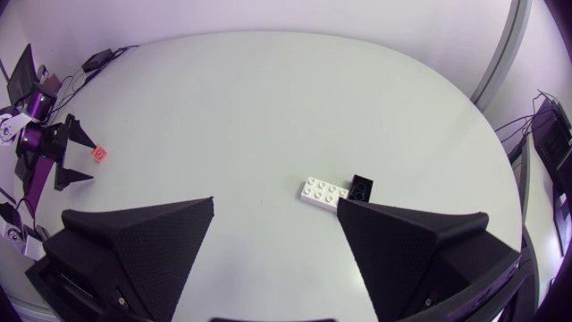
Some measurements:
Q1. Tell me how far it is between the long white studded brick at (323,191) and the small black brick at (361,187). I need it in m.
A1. About 0.056 m, straight-line.

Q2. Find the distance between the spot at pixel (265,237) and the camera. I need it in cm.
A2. Around 25.9 cm.

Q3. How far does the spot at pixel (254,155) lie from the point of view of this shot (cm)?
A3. About 33.7 cm from the camera.

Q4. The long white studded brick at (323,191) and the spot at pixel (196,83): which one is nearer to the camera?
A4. The long white studded brick at (323,191) sits closer.

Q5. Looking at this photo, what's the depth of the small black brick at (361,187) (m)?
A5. Looks like 0.272 m.

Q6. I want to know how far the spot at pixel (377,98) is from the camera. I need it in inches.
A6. 16.2 in from the camera.

